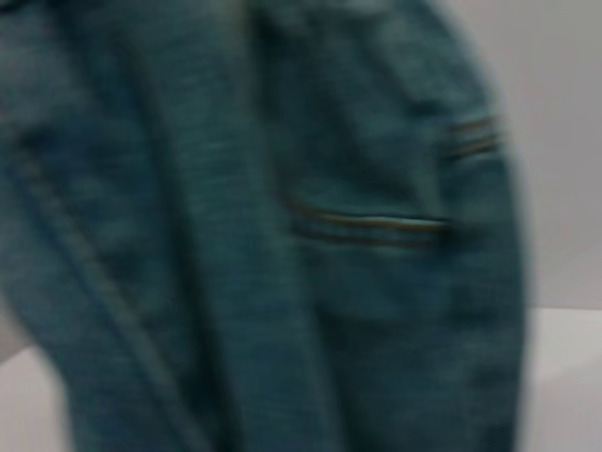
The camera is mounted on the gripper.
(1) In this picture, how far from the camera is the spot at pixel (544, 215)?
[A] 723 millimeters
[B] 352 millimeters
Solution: B
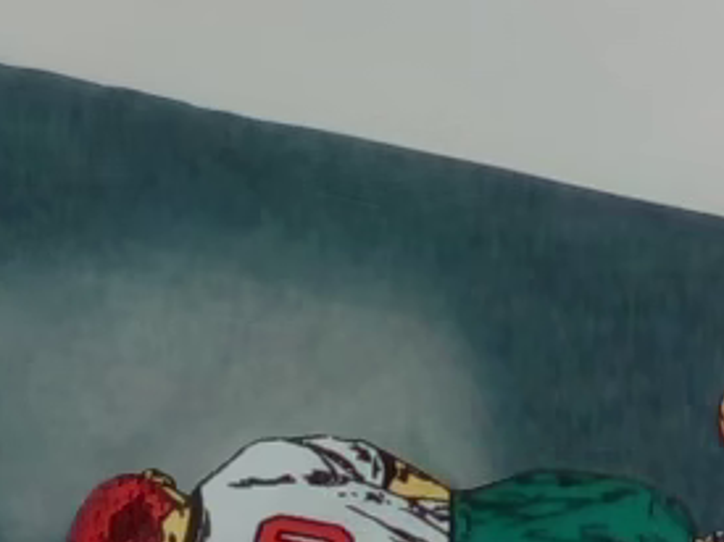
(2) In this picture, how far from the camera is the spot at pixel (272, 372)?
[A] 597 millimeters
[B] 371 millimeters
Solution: B
